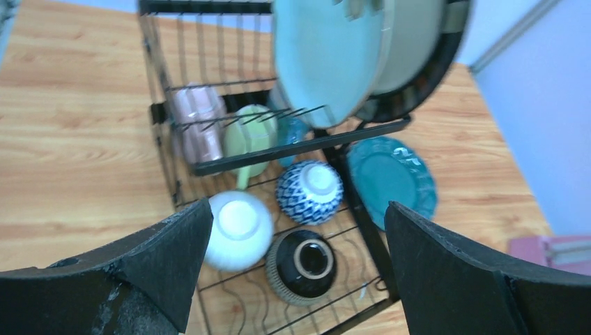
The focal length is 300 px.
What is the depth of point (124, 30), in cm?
58.7
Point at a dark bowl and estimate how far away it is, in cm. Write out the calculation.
Position in the image: (300, 264)
Opposite edges: (301, 229), (301, 305)
Apparent span = 305 − 229 = 76 px
Physical span ≈ 10.4 cm
Depth = focal length × physical span / apparent span = 300 × 10.4 / 76 = 41.1 cm
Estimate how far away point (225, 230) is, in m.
0.388
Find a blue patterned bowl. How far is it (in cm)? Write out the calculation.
Position in the image: (309, 192)
Opposite edges: (287, 168), (333, 215)
Apparent span = √((333 − 287)² + (215 − 168)²) = 66 px
Physical span ≈ 10.7 cm
Depth = focal length × physical span / apparent span = 300 × 10.7 / 66 = 48.6 cm
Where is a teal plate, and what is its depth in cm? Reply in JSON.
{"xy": [390, 174], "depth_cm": 61.1}
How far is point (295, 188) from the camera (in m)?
0.474
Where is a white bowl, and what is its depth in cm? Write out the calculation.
Position in the image: (240, 237)
Opposite edges: (236, 271), (243, 192)
Apparent span = √((243 − 236)² + (271 − 192)²) = 79 px
Physical span ≈ 10.9 cm
Depth = focal length × physical span / apparent span = 300 × 10.9 / 79 = 41.4 cm
